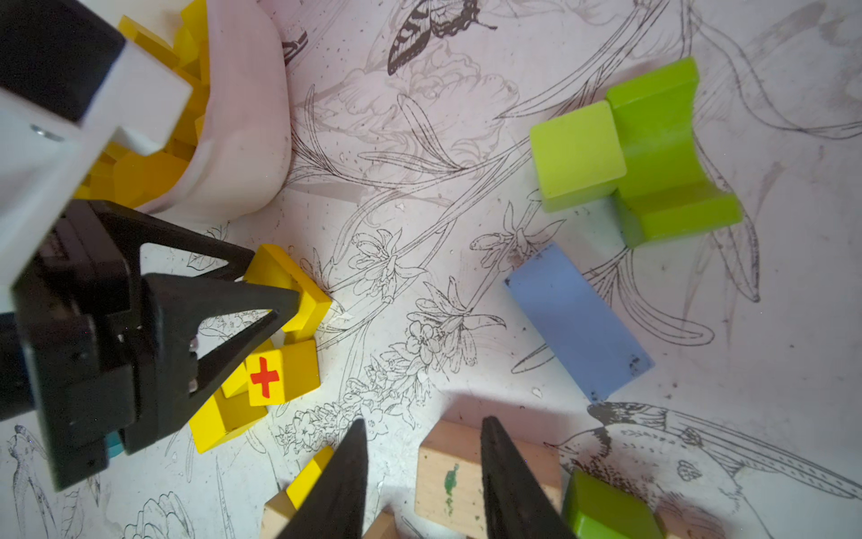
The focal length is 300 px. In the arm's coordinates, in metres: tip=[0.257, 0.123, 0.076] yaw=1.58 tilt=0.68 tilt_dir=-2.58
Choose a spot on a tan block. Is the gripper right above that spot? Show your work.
Tan block: pixel (452, 470)
Spot straight below the gripper: (476, 381)
Gap right in the image ≈ -0.004 m
Gap up in the image ≈ -0.029 m
Image right, in the arm's axes = (cos(yaw), sin(yaw)) = (cos(1.58), sin(1.58)) = (-0.009, 1.000)
Image up, in the arm's axes = (-sin(yaw), cos(yaw)) = (-1.000, -0.009)
Move = gap right · image right + gap up · image up = -0.004 · (-0.009, 1.000) + (-0.029) · (-1.000, -0.009) = (0.029, -0.004) m
Goal = tip + move = (0.257, 0.123) + (0.029, -0.004) = (0.286, 0.119) m
Distance to move = √(0.029² + (-0.004)²) = 0.029 m
Lined up (within 0.02 m)? 0.029 ≥ 0.02, so no
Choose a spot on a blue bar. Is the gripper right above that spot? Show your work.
Blue bar: pixel (578, 322)
Spot straight below the gripper: (476, 381)
Gap right in the image ≈ 0.048 m
Gap up in the image ≈ 0.032 m
Image right, in the arm's axes = (cos(yaw), sin(yaw)) = (cos(1.58), sin(1.58)) = (-0.009, 1.000)
Image up, in the arm's axes = (-sin(yaw), cos(yaw)) = (-1.000, -0.009)
Move = gap right · image right + gap up · image up = 0.048 · (-0.009, 1.000) + 0.032 · (-1.000, -0.009) = (-0.032, 0.048) m
Goal = tip + move = (0.257, 0.123) + (-0.032, 0.048) = (0.225, 0.171) m
Distance to move = √((-0.032)² + 0.048²) = 0.058 m
Lined up (within 0.02 m)? 0.058 ≥ 0.02, so no
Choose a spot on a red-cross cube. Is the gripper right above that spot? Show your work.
Red-cross cube: pixel (265, 377)
Spot straight below the gripper: (476, 381)
Gap right in the image ≈ -0.116 m
Gap up in the image ≈ -0.002 m
Image right, in the arm's axes = (cos(yaw), sin(yaw)) = (cos(1.58), sin(1.58)) = (-0.009, 1.000)
Image up, in the arm's axes = (-sin(yaw), cos(yaw)) = (-1.000, -0.009)
Move = gap right · image right + gap up · image up = -0.116 · (-0.009, 1.000) + (-0.002) · (-1.000, -0.009) = (0.003, -0.116) m
Goal = tip + move = (0.257, 0.123) + (0.003, -0.116) = (0.260, 0.007) m
Distance to move = √(0.003² + (-0.116)²) = 0.116 m
Lined up (within 0.02 m)? 0.116 ≥ 0.02, so no
